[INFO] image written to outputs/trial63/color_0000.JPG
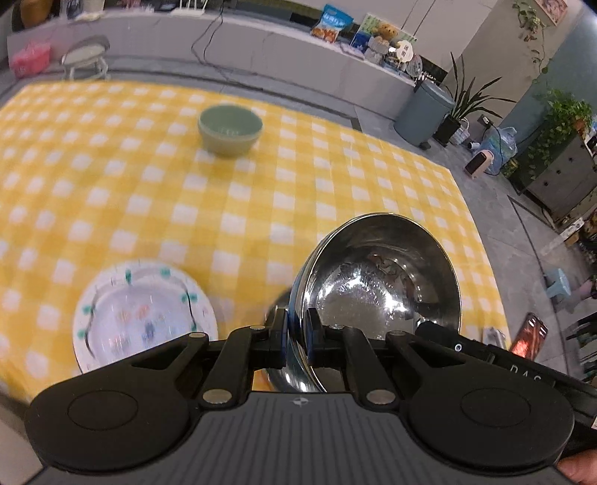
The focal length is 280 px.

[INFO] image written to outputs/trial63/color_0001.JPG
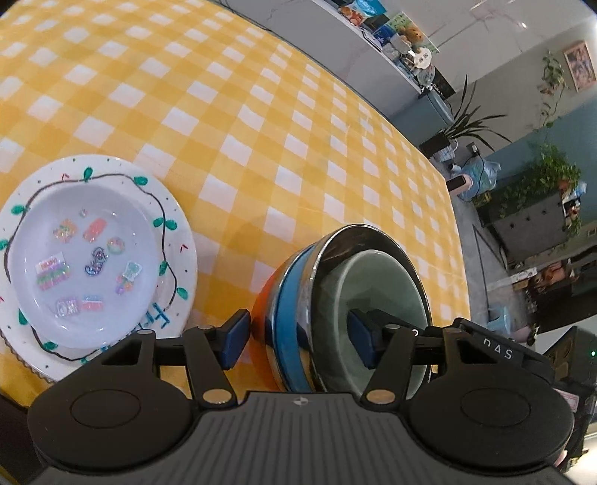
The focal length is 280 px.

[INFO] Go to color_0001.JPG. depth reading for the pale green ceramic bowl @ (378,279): 17.8 cm
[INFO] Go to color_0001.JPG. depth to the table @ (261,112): 29.4 cm
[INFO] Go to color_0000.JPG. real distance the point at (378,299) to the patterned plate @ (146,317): 20.6 cm
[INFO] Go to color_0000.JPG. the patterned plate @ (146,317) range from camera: 22.8 cm
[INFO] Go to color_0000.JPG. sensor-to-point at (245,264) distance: 31.5 cm
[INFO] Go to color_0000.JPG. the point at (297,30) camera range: 134.3 cm
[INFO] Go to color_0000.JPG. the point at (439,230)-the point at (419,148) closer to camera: the point at (439,230)
